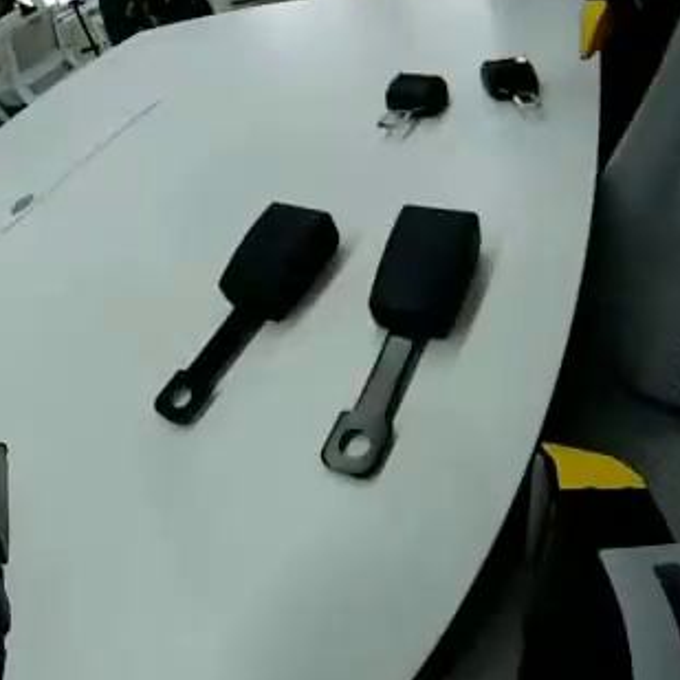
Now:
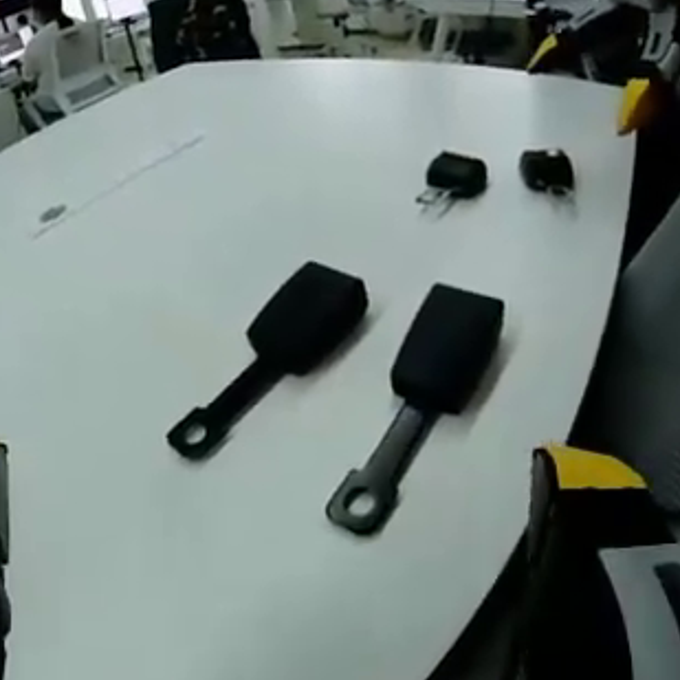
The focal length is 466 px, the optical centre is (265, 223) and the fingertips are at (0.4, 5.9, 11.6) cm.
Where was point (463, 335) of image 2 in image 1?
[440, 255]
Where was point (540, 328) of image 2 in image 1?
[520, 237]
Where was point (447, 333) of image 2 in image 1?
[423, 255]
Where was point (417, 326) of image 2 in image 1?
[390, 252]
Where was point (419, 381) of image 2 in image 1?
[400, 309]
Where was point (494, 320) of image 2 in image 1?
[470, 235]
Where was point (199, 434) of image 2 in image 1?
[185, 397]
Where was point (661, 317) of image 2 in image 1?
[646, 218]
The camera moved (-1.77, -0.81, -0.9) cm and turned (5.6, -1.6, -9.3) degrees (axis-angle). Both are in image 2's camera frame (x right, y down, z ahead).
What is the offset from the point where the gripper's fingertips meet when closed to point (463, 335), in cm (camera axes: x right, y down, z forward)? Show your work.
Same point in image 1: (440, 255)
Lens distortion: too large to triangulate
Depth by eye ≈ 23.8 cm
Right of the camera ≈ 11.0 cm
Down from the camera ≈ 6.2 cm
From the fingertips = (right, down, depth) − fingertips = (11.0, 6.2, 23.8) − (0.4, 5.9, 11.6) = (10.6, 0.3, 12.2) cm
Between the fingers? no
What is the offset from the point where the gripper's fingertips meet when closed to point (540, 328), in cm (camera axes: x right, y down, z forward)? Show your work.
Same point in image 1: (520, 237)
Lens distortion: too large to triangulate
Depth by eye ≈ 25.9 cm
Right of the camera ≈ 17.8 cm
Down from the camera ≈ 6.8 cm
From the fingertips = (right, down, depth) − fingertips = (17.8, 6.8, 25.9) − (0.4, 5.9, 11.6) = (17.4, 0.9, 14.3) cm
Between the fingers? no
